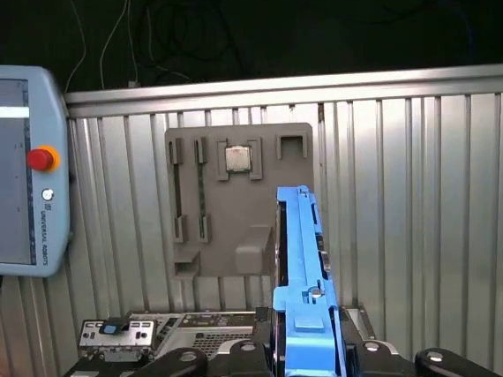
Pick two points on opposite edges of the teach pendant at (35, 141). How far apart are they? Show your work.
True size ≈ 29.6 cm
Edge pixels: (35, 66), (35, 276)
Apparent size = 276 − 66 = 210 px
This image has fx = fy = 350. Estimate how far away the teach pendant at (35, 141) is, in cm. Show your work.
Depth = focal length × true size ÷ apparent size = 350 × 29.6 ÷ 210 = 49.3 cm
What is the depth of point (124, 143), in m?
0.504
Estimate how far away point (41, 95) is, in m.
0.465
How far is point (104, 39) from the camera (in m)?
1.315
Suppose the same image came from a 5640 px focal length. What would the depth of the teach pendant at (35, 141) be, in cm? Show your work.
Depth = focal length × true size ÷ apparent size = 5640 × 29.6 ÷ 210 = 795.0 cm
